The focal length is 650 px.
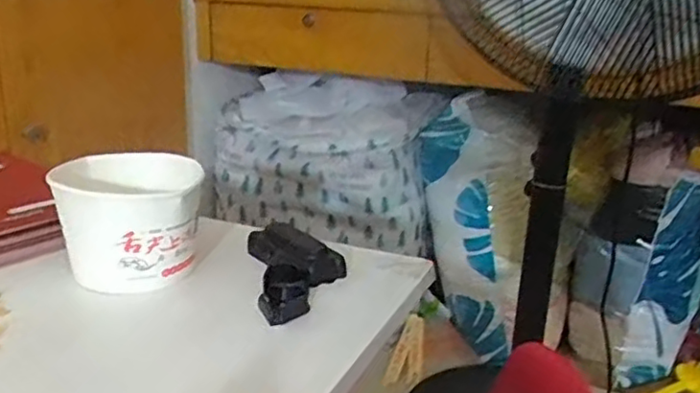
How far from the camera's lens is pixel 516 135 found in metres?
1.368

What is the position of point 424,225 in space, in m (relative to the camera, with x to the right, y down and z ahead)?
(0.162, 0.064, 1.414)

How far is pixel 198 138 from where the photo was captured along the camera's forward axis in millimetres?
1530

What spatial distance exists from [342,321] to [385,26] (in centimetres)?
82.9

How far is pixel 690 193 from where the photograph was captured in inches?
49.03

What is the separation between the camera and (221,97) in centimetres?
150.2

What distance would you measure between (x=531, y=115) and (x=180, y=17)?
2.473 feet

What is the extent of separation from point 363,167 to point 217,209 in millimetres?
403

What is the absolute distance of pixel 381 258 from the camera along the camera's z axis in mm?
630

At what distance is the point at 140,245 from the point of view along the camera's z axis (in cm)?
53.0

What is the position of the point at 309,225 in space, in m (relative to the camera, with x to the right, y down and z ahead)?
(-0.092, 0.066, 1.461)

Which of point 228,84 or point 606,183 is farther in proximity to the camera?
point 228,84

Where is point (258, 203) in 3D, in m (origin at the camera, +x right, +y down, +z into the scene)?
(-0.209, 0.016, 1.478)

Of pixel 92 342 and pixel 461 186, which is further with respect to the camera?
pixel 461 186

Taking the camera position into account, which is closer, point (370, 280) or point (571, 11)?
point (370, 280)

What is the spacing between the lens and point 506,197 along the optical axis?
4.448ft

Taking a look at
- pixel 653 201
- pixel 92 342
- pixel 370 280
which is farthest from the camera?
pixel 653 201

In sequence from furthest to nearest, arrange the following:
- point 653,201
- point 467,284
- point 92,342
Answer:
point 467,284 > point 653,201 > point 92,342

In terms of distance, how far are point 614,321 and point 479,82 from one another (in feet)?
1.960

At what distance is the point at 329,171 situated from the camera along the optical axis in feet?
4.504

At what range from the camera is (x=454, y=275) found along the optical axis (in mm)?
1436

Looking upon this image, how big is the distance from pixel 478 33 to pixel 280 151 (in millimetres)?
634

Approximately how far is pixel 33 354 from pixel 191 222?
161mm
